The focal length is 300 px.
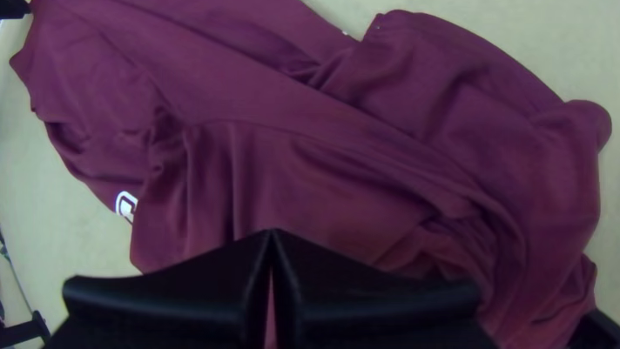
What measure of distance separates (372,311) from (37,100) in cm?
36.3

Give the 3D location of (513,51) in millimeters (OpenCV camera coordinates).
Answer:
(115, -64, 127)

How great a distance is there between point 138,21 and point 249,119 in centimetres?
13.3

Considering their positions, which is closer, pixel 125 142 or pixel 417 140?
pixel 417 140

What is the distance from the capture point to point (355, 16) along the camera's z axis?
0.15m

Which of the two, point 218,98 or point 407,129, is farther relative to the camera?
point 218,98

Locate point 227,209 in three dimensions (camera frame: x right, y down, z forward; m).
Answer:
(-0.039, 0.017, 0.140)

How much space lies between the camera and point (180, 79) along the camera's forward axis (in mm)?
155

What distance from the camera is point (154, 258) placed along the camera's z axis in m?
0.15

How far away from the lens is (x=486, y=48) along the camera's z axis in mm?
123

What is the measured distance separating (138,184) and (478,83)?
0.19 meters

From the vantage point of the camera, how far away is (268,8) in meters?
0.15

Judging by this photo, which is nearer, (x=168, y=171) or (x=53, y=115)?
(x=168, y=171)

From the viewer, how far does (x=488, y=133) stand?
0.12 meters

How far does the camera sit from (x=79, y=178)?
183 millimetres

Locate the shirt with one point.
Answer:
(343, 159)

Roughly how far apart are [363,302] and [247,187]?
0.332 feet

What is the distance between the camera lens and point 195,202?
0.14 m
